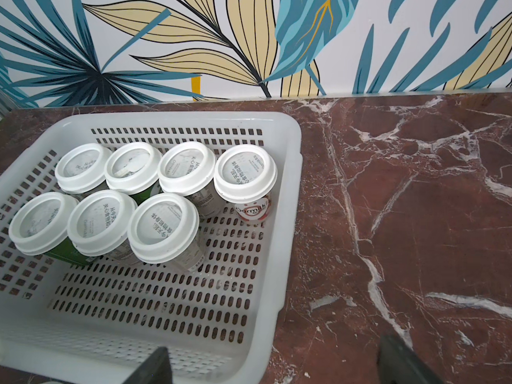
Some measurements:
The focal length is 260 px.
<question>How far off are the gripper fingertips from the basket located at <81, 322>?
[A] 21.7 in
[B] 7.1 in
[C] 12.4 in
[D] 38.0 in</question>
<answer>C</answer>
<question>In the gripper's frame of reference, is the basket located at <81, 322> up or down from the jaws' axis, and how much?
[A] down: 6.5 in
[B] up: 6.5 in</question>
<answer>A</answer>
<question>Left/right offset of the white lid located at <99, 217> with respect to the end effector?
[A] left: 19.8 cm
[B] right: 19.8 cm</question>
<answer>A</answer>
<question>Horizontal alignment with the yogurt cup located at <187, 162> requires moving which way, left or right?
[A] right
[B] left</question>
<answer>B</answer>
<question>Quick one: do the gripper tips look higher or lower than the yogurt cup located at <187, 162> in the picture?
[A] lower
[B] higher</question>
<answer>A</answer>
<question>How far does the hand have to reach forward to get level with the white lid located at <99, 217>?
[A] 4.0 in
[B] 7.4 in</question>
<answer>B</answer>
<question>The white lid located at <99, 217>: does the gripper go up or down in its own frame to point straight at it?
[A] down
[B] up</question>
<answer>A</answer>
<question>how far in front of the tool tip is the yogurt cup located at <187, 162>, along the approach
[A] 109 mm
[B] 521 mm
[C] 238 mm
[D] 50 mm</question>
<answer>C</answer>
